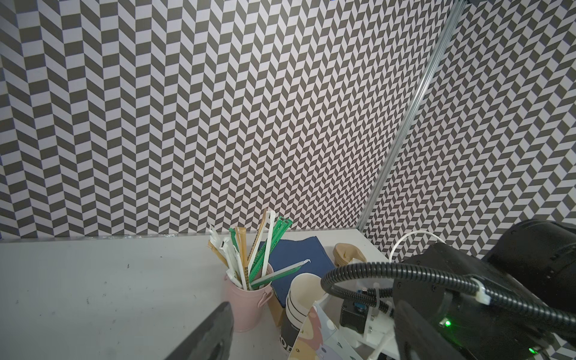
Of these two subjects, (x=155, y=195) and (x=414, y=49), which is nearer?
(x=155, y=195)

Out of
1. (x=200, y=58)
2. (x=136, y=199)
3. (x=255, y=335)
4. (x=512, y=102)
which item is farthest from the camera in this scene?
(x=512, y=102)

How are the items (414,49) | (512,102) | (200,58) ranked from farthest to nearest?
(414,49) → (512,102) → (200,58)

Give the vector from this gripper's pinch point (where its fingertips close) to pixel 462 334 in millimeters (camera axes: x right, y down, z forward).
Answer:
(127, 55, 67)

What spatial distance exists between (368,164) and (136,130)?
82.9 centimetres

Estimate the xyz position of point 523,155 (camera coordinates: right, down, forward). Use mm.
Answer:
(664, -112, 614)

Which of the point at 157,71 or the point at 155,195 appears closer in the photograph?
the point at 157,71

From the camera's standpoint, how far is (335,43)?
2.043 ft

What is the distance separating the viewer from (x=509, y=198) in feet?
2.08

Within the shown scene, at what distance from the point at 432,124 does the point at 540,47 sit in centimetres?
32.5

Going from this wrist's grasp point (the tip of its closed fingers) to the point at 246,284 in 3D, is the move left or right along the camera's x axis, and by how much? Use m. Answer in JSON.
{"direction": "left", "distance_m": 0.113}

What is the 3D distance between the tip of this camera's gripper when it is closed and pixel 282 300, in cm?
41.5

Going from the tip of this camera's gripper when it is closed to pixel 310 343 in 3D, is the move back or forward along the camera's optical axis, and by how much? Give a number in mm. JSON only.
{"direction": "back", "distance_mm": 29}

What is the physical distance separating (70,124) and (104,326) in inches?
14.98

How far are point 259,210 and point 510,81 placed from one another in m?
0.92

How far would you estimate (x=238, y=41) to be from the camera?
50.0 cm

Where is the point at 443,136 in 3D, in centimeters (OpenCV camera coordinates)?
(55.2, -21.4, 80.6)

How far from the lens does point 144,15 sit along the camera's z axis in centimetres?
40.5

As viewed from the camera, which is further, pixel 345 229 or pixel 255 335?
pixel 345 229

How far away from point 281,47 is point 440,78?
676 mm

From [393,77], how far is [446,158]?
1.182ft

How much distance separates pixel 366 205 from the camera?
41.63 inches

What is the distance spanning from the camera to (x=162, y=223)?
58.7 centimetres

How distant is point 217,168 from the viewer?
0.60 meters

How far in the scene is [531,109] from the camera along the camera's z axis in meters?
0.60

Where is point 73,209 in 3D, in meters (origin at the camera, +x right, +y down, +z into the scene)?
(-0.541, 0.034, 0.474)

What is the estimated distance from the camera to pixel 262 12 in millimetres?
499
